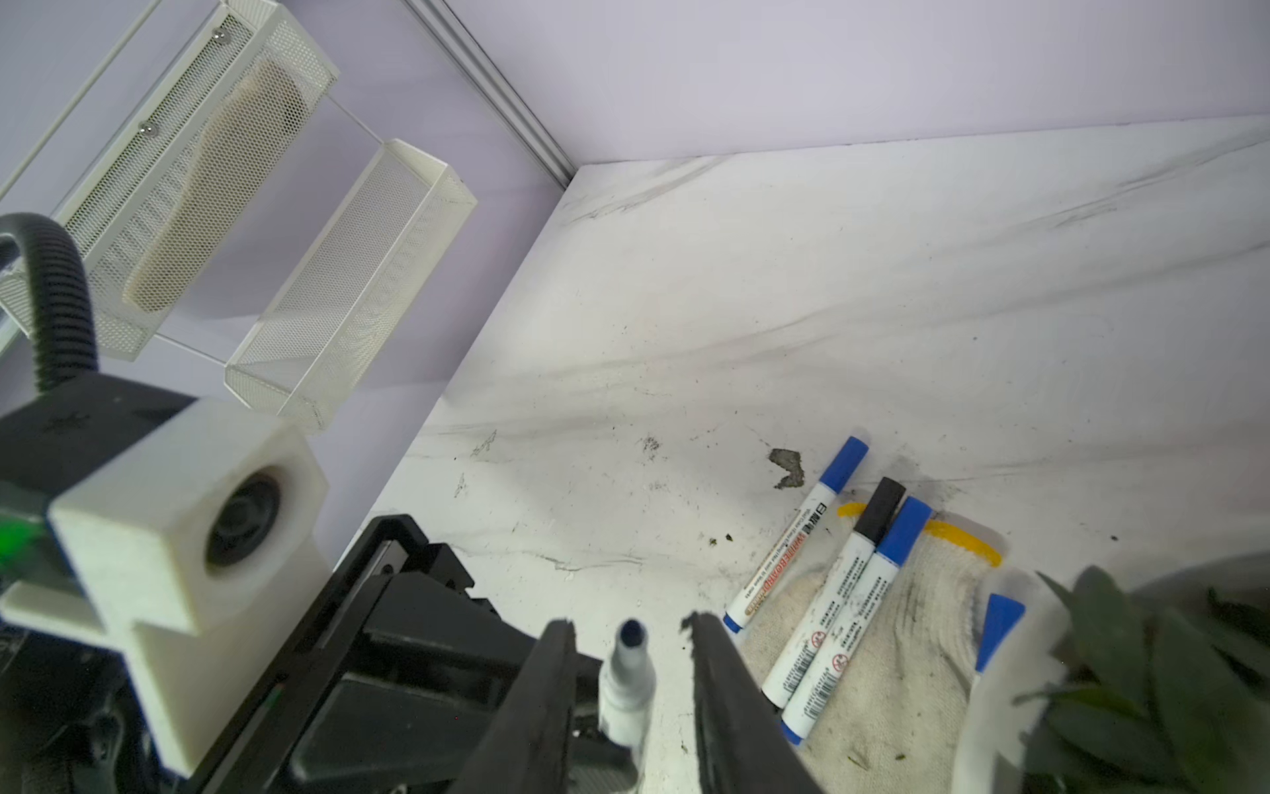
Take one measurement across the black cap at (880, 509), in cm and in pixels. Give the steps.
Actual span ~ 3.4 cm
Endpoints: (865, 536), (897, 481)
Span in the image = sqrt((897 - 865)**2 + (536 - 481)**2) = 64 px
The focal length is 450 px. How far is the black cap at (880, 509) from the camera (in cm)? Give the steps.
Depth = focal length * actual span / span in the image = 450 * 3.4 / 64 = 23.9 cm
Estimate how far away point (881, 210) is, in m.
0.351
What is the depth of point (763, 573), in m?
0.278
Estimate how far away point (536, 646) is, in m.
0.082
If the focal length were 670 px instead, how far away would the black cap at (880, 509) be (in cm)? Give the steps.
Depth = focal length * actual span / span in the image = 670 * 3.4 / 64 = 35.6 cm
